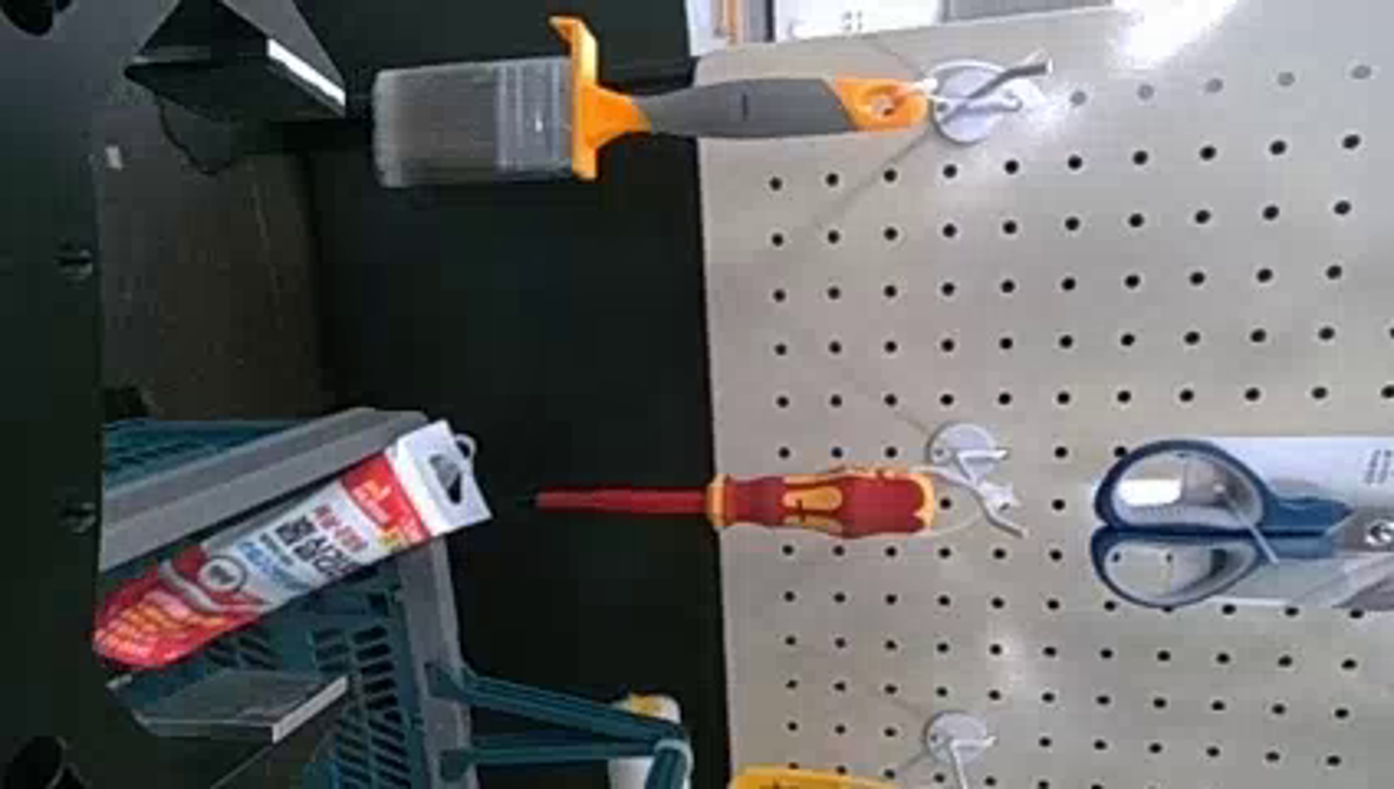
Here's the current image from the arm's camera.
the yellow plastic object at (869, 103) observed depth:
277 mm
